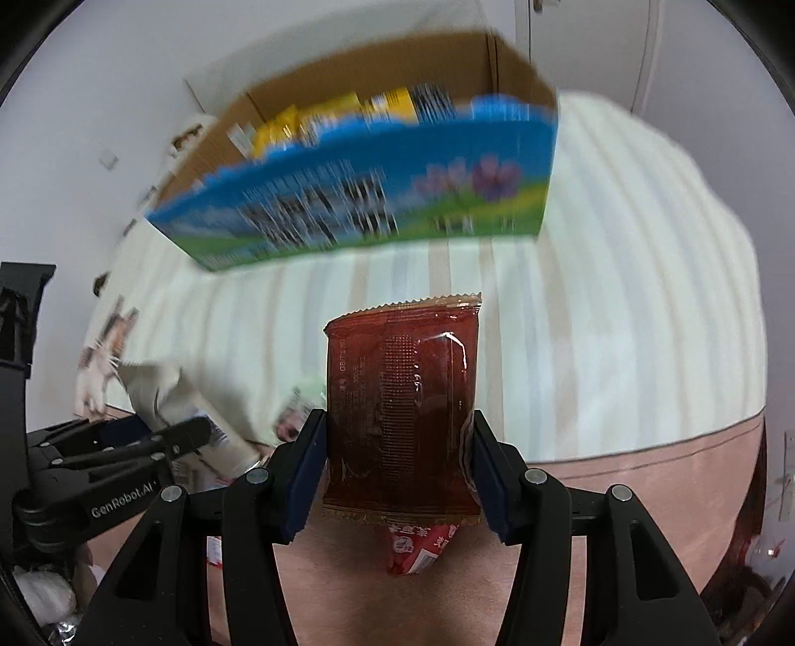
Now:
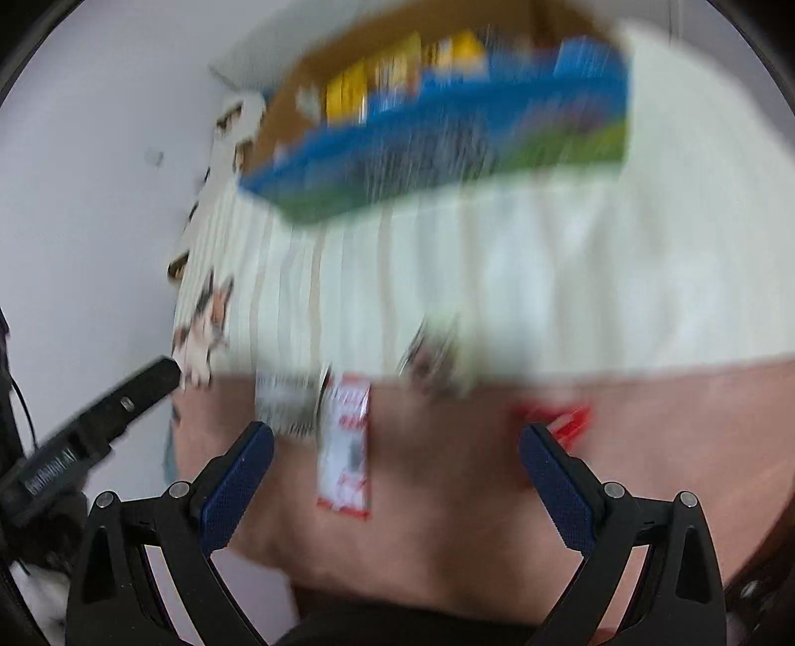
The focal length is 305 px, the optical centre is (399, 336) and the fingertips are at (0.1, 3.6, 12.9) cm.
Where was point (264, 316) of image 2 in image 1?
[156, 354]
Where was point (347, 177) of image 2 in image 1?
[244, 219]
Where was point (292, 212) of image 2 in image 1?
[194, 250]
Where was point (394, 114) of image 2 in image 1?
[290, 157]
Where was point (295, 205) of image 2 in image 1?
[197, 243]
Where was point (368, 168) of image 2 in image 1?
[264, 212]
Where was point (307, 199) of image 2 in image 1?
[208, 238]
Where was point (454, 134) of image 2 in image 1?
[350, 183]
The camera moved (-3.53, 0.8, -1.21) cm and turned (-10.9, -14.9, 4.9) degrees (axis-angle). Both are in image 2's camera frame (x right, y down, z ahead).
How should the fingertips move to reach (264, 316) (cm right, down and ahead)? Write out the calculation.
Same point in image 1: (156, 354)
Lens distortion: too large to triangulate
Depth ≈ 32.5 cm
Right of the camera ≈ -15.5 cm
Down from the camera ≈ -2.3 cm
From the fingertips = (right, down, depth) - fingertips = (-15.5, -2.3, 32.5) - (0.1, 3.6, 12.9) = (-15.6, -5.9, 19.6) cm
Would the fingertips close on that exact spot? no
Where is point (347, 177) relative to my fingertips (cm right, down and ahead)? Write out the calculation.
Same point in image 1: (244, 219)
Lens distortion: too large to triangulate
Depth ≈ 23.1 cm
Right of the camera ≈ -4.4 cm
Down from the camera ≈ -13.5 cm
From the fingertips = (right, down, depth) - fingertips = (-4.4, -13.5, 23.1) - (0.1, 3.6, 12.9) = (-4.5, -17.1, 10.2) cm
Would the fingertips close on that exact spot? no
